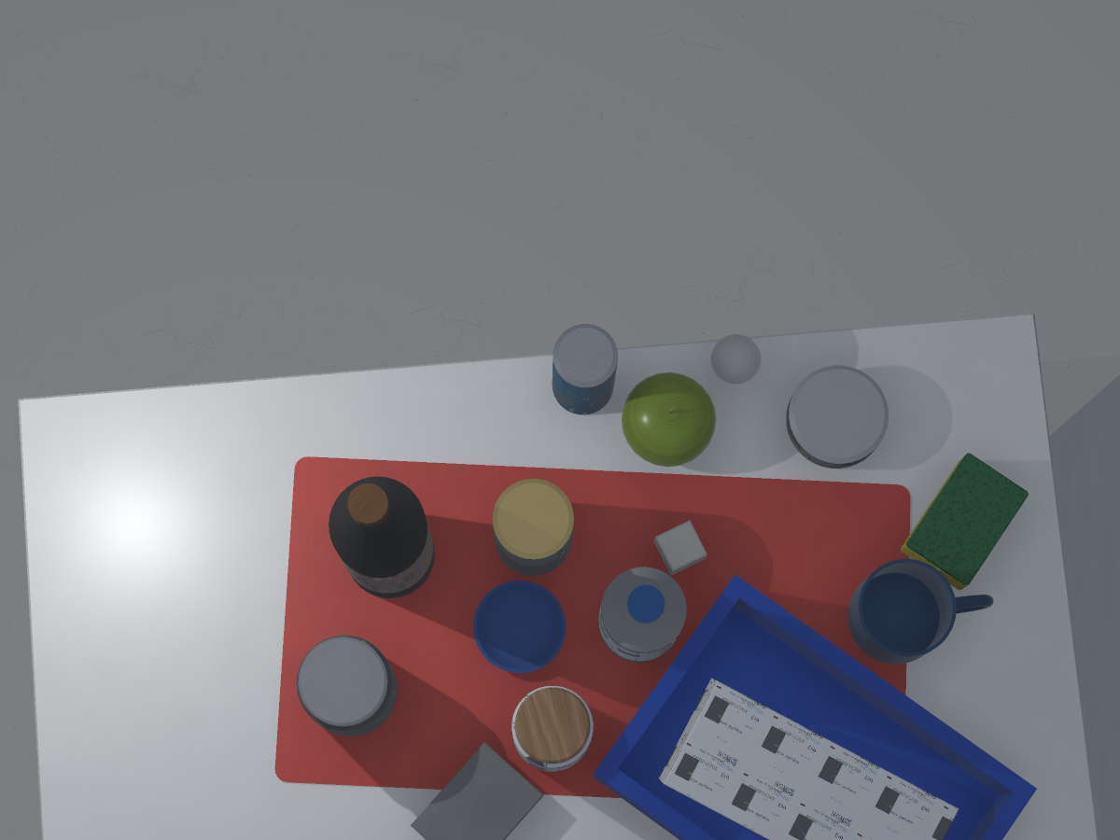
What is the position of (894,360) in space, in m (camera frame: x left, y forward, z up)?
(-0.290, 2.277, 0.051)

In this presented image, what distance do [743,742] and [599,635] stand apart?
18.4cm

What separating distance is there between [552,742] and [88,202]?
138.0cm

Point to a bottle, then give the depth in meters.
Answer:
(382, 537), 2.011 meters

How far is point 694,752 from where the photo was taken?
210.7 cm

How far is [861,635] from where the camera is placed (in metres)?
2.185

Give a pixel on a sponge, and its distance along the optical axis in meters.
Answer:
(965, 521), 2.212 meters

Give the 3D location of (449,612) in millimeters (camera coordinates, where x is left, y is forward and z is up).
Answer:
(94, 2234, -164)

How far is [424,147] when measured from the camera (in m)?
3.269

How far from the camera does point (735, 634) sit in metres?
2.230

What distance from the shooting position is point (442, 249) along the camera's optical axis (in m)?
3.247

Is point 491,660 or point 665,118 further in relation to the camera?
point 665,118

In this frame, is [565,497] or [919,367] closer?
[565,497]

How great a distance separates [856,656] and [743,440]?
0.684 feet

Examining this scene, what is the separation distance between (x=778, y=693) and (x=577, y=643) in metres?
0.175

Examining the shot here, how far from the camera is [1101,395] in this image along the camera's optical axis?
277.6 centimetres

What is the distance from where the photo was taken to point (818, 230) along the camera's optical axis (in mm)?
3255

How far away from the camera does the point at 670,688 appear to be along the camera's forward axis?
2.150 m
